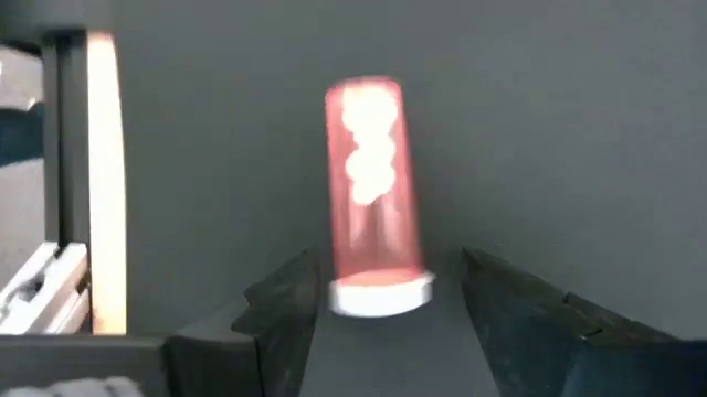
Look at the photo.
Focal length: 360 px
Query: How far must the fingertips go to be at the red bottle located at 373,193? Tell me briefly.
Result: The red bottle located at 373,193 sits 0.022 metres from the gripper's fingertips.
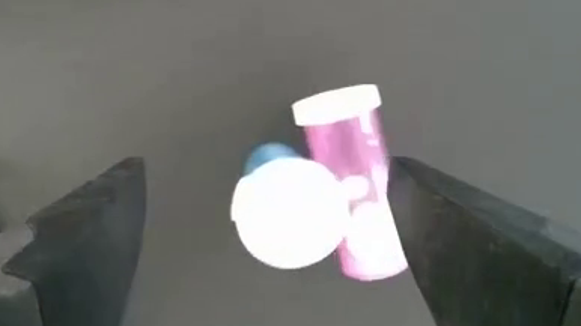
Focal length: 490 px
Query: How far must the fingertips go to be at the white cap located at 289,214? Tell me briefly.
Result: The white cap located at 289,214 sits 0.015 metres from the gripper's fingertips.
